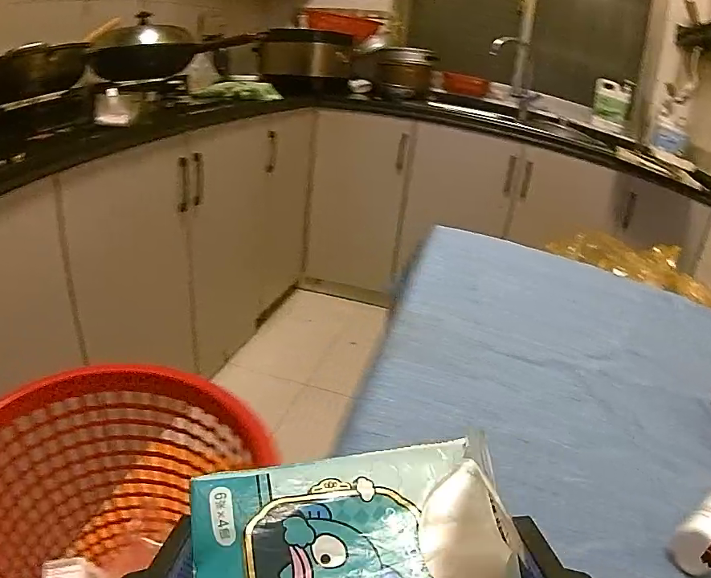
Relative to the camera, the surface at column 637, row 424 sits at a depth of 12 inches.
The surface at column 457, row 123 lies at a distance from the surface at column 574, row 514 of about 59 inches.
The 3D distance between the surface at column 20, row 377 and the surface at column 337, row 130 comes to 51 inches.
